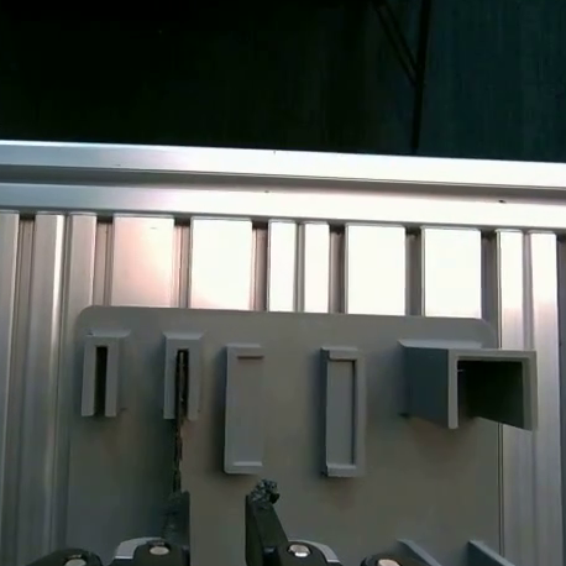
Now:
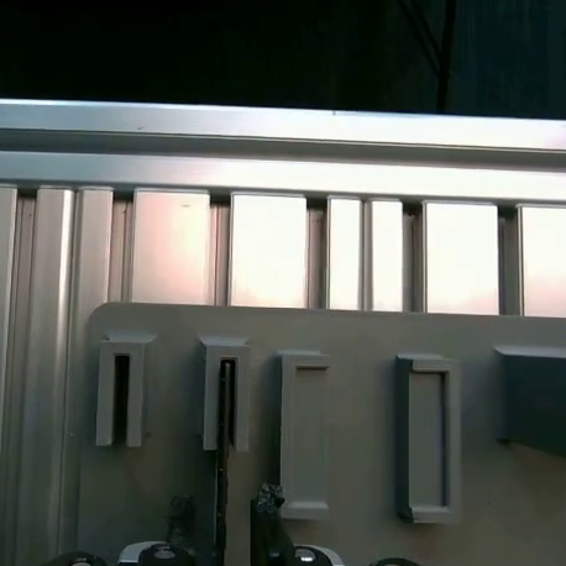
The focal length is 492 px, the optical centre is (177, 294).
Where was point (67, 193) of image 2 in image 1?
[59, 217]
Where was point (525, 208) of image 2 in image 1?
[427, 229]
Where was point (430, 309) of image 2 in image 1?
[350, 310]
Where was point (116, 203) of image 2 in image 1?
[99, 225]
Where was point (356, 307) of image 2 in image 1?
[291, 308]
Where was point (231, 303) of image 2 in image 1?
[191, 306]
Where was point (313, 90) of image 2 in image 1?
[296, 98]
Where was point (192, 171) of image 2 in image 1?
[160, 199]
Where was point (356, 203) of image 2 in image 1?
[292, 225]
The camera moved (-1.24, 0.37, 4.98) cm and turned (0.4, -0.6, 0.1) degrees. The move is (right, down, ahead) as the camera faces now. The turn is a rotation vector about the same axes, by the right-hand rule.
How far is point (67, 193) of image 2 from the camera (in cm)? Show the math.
In image 1: (59, 217)
Lens distortion: small
Corrected for the turn = (59, 217) rotated by (-0.4, 0.6, -0.1) degrees = (64, 221)
Disparity in y = 221 − 193 = 28 px
Pixels from centre = 221 − 294 = -73 px
Depth = (focal length × move down − pixels from centre × move ahead) / disparity = (492 × 0.37 − (-73) × 4.98) / 28 = (182.04 − (-363.54)) / 28 = 545.58 / 28 = 19.5 cm
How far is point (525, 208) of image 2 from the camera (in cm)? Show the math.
In image 1: (427, 229)
Lens distortion: too large to triangulate
Depth by eye ≈ 20.1 cm
